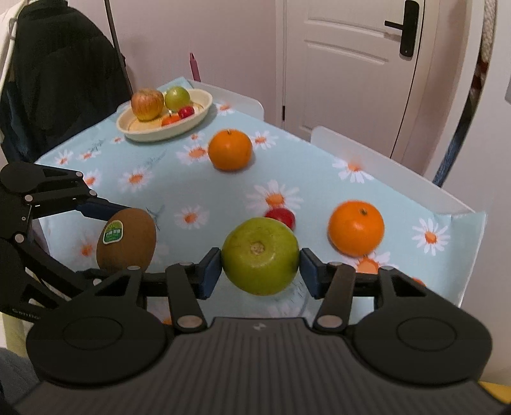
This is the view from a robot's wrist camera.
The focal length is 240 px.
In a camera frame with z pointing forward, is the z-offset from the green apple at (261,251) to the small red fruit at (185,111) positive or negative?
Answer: positive
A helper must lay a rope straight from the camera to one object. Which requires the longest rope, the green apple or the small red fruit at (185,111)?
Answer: the small red fruit
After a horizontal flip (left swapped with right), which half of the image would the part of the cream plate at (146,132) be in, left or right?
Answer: right
